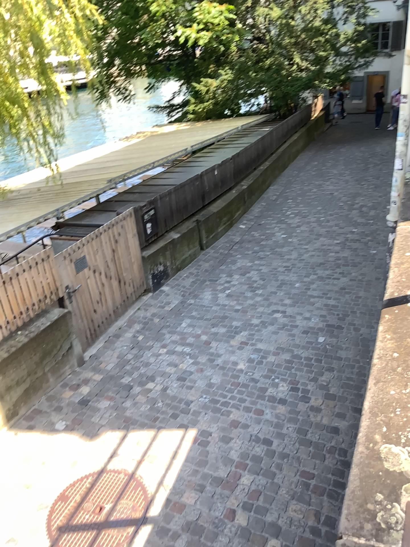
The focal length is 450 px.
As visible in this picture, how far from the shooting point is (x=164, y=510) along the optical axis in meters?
3.12

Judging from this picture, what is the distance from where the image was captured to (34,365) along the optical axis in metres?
4.23

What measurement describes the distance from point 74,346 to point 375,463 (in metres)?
3.85

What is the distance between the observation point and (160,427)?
3.93 m

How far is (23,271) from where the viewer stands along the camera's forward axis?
13.5ft

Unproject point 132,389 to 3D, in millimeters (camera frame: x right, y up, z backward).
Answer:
(-716, -1139, -4430)

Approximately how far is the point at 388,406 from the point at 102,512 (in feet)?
7.69

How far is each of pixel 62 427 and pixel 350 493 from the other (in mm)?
3163

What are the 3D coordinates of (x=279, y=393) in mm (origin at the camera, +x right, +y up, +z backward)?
(678, -1112, -4172)

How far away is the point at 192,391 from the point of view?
433 cm

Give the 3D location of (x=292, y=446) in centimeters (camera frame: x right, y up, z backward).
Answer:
(68, -137, -356)

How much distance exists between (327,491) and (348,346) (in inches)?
72.1

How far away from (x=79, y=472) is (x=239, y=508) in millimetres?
1281

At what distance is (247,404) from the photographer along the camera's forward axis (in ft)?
13.4

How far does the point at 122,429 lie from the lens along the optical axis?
3936 millimetres

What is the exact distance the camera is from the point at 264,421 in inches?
152

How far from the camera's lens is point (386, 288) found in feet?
7.72
